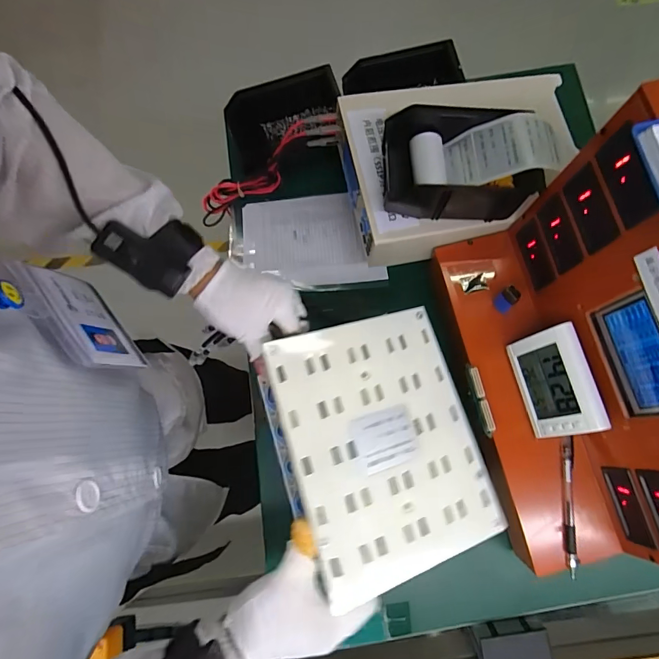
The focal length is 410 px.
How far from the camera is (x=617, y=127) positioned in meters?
0.324

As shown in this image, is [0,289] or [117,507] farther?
[117,507]

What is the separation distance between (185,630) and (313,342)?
0.266 m

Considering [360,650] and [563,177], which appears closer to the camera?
[563,177]

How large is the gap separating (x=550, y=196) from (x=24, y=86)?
1.576 feet

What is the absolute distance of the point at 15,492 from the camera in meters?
0.236

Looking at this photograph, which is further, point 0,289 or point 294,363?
point 294,363

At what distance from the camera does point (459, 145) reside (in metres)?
0.485

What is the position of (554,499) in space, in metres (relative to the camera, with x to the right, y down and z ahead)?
(0.257, 0.194, 0.432)

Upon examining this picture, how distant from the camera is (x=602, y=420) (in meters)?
0.367

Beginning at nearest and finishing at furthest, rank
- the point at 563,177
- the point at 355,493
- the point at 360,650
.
the point at 355,493
the point at 563,177
the point at 360,650

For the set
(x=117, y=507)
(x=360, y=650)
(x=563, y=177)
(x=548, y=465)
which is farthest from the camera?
(x=360, y=650)

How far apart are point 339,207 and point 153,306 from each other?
22.15 inches

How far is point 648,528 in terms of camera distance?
14.59 inches

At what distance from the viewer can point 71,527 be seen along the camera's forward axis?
266 mm

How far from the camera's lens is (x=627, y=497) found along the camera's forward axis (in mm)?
391

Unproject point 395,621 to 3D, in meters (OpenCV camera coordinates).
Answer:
(0.085, 0.365, 0.497)

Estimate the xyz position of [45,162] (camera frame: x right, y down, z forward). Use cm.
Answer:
(-21.4, -12.7, 34.1)

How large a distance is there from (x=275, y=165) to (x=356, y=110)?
153 mm

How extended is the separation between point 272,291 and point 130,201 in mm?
139

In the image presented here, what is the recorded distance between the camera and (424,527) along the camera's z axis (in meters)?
0.359

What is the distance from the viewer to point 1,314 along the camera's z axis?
0.905 ft

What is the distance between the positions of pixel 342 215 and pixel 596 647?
26.25 inches
